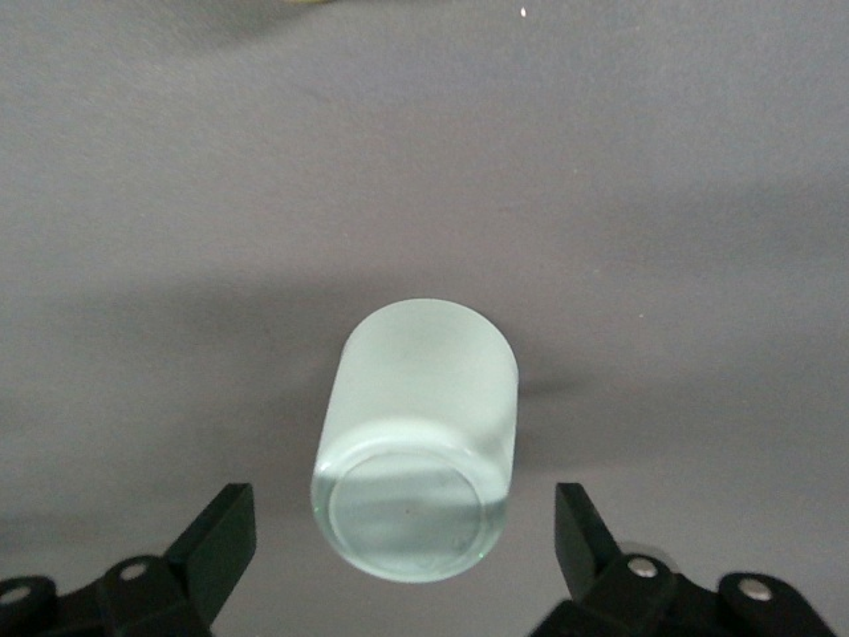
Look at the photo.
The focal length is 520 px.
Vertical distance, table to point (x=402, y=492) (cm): 8.5
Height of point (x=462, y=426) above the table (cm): 8.0
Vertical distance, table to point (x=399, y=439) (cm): 8.3
